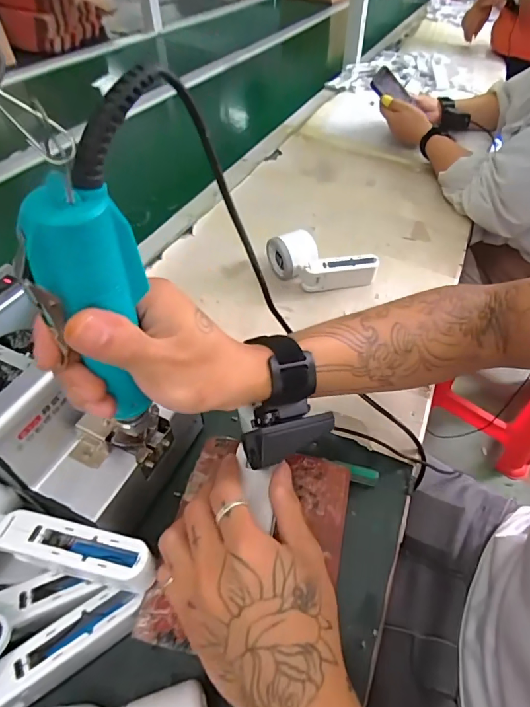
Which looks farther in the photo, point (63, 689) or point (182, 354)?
point (63, 689)

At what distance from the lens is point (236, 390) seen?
0.287 meters

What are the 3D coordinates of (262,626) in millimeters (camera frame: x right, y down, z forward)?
(1, 150, 264)

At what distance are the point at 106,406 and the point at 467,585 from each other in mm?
432

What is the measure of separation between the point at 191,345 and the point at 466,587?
16.65 inches

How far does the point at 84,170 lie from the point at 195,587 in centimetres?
24.4

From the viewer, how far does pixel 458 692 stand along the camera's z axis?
0.436 metres

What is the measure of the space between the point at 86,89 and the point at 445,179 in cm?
107.0

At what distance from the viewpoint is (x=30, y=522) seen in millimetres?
321

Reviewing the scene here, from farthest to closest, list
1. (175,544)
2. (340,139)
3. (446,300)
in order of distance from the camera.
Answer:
(340,139), (446,300), (175,544)

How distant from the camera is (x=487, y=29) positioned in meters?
1.771

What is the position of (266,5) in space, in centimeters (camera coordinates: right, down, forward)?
(0.5, -168.1, 182.1)

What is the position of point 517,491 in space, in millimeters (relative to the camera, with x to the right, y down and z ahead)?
(681, 360, 1108)

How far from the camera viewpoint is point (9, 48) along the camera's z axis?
1.025 meters

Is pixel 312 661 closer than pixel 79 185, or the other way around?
pixel 79 185

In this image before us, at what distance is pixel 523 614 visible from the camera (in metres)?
0.351

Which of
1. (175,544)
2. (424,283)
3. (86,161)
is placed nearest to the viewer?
(86,161)

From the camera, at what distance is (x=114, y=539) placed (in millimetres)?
311

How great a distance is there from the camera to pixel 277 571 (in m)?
0.272

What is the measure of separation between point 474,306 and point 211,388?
234 millimetres

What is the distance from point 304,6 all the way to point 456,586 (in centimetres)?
244.3

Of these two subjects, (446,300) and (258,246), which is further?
(258,246)

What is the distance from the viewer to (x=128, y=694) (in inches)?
13.06
